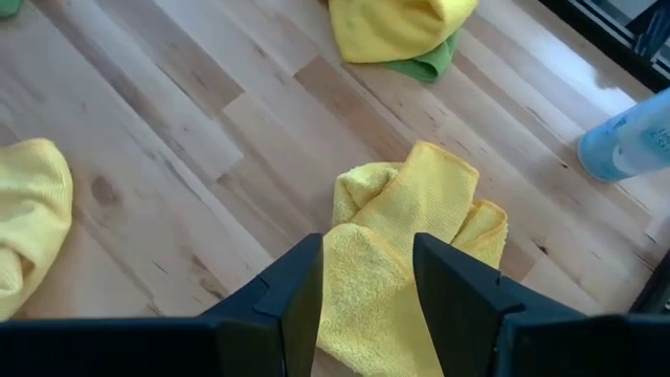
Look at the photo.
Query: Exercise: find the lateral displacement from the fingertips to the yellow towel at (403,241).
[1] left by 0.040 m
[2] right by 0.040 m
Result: 2
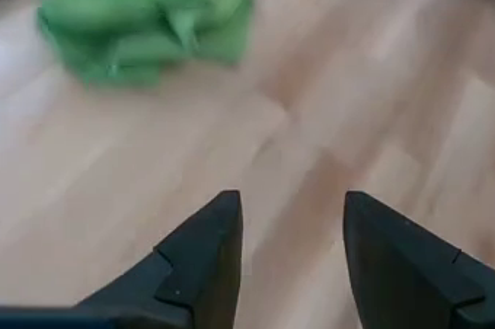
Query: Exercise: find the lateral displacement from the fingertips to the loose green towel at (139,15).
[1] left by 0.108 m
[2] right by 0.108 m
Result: 1
